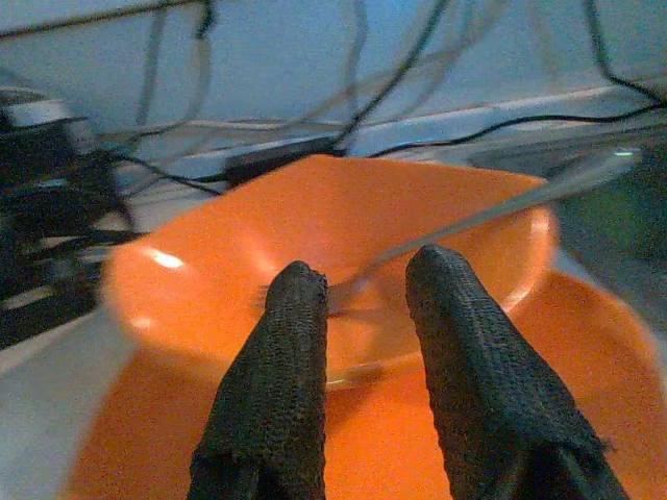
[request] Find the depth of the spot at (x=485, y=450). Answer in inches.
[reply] The camera is 2.3 inches from the spot at (x=485, y=450).
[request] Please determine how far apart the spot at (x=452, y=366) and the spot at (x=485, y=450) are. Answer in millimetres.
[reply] Roughly 14 millimetres in a straight line.
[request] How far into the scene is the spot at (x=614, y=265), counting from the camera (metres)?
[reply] The camera is 0.249 metres from the spot at (x=614, y=265).
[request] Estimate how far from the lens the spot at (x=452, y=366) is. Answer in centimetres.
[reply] The spot at (x=452, y=366) sits about 7.0 centimetres away.
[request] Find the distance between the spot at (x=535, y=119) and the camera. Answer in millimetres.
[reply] It's 499 millimetres away.
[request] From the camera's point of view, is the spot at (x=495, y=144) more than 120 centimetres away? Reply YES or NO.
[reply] NO
